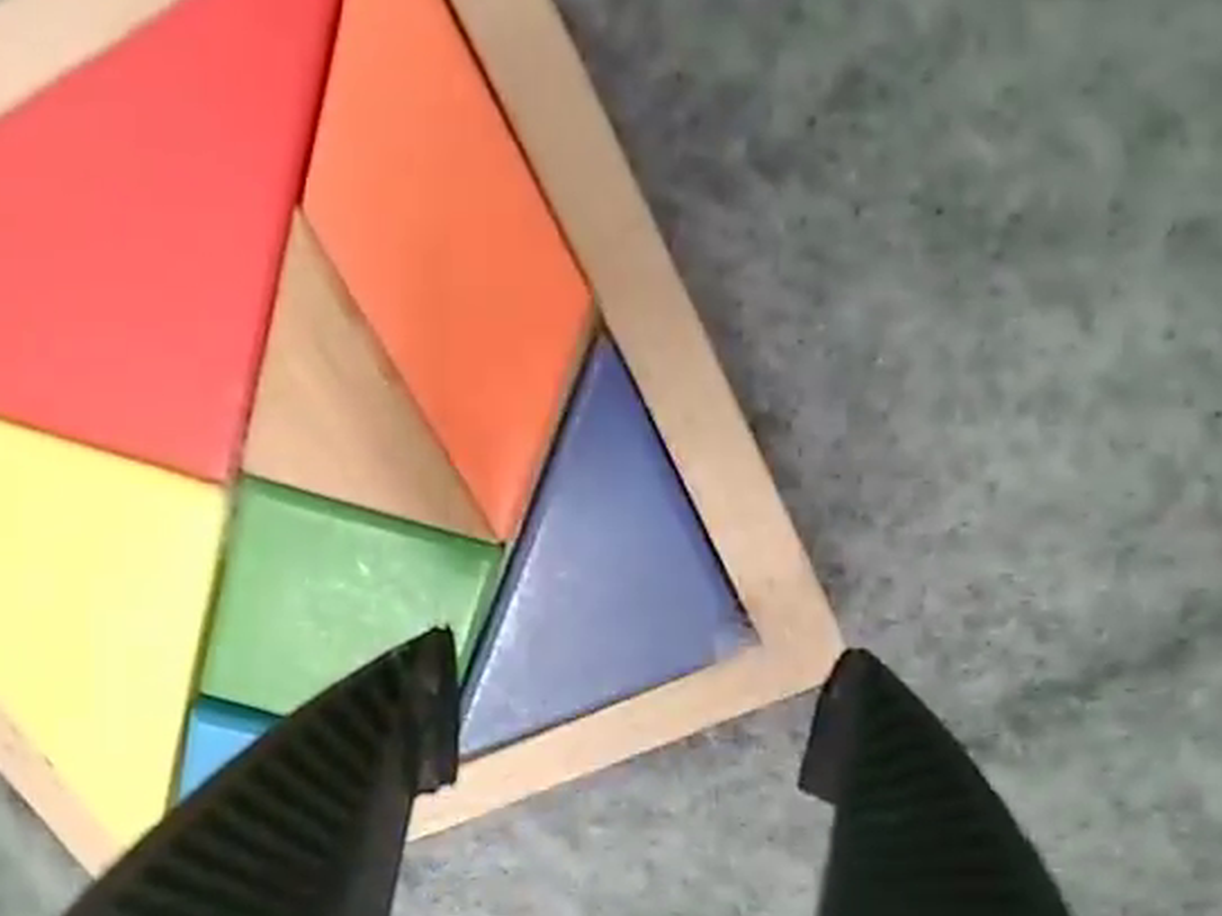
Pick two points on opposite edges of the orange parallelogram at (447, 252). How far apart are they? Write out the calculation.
Real size ≈ 5.5 cm
Edge pixels: (339, 33), (544, 448)
Size in the image = √((544 - 339)² + (448 - 33)²) = 463 px
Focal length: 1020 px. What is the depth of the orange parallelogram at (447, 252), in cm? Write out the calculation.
Depth = focal length × real size / size in the image = 1020 × 5.5 / 463 = 12.1 cm
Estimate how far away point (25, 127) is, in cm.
12.3
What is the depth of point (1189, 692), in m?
0.148
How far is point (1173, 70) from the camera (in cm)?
11.4
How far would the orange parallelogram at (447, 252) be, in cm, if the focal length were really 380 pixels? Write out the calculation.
Depth = focal length × real size / size in the image = 380 × 5.5 / 463 = 4.5 cm
